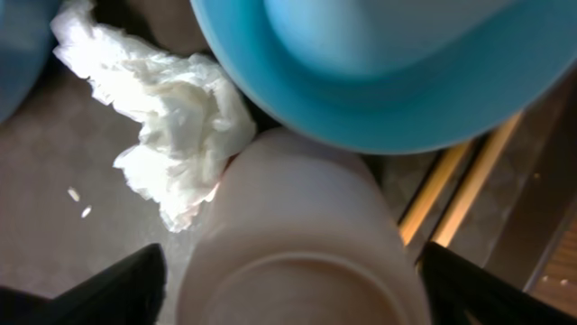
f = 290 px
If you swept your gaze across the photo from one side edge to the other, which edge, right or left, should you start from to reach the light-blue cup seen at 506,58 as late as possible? left
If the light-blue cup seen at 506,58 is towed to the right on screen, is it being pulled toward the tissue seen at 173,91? no
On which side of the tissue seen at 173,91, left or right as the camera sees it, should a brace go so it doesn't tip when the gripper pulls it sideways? right
